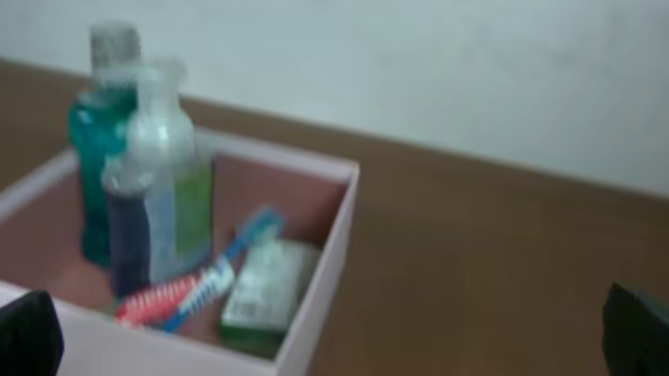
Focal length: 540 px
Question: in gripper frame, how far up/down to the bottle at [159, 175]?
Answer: 10.0 centimetres down

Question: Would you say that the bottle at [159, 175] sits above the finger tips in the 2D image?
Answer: yes

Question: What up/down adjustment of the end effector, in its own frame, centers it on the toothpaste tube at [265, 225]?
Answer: 16.9 centimetres down

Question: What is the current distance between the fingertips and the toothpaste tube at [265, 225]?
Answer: ~31.9 centimetres

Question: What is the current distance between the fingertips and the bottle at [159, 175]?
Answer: ~26.5 centimetres

